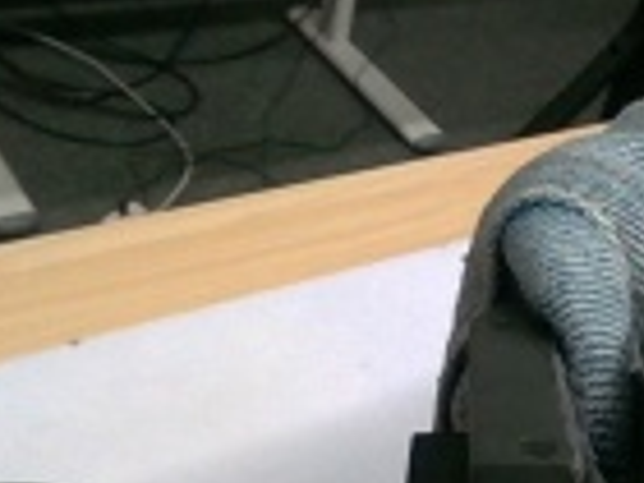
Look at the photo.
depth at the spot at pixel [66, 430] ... 42.3 cm
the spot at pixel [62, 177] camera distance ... 166.1 cm
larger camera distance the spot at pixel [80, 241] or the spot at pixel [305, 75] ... the spot at pixel [305, 75]
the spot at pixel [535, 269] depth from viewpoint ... 10.4 cm
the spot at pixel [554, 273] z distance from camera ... 10.2 cm
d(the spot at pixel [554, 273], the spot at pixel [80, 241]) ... 46.9 cm
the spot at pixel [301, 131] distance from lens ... 185.8 cm
